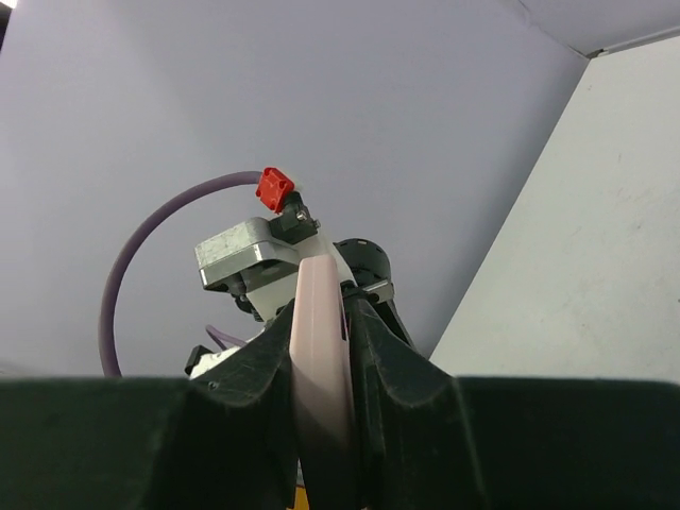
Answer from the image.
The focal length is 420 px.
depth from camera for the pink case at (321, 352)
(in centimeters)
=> approx. 9.6 cm
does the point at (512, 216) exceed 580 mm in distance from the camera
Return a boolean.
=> true
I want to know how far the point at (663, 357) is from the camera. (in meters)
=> approx. 0.443 m
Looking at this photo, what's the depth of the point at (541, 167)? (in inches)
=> approx. 30.6 in
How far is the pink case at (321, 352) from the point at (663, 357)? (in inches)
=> approx. 19.8 in
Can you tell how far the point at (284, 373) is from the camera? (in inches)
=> approx. 3.2 in
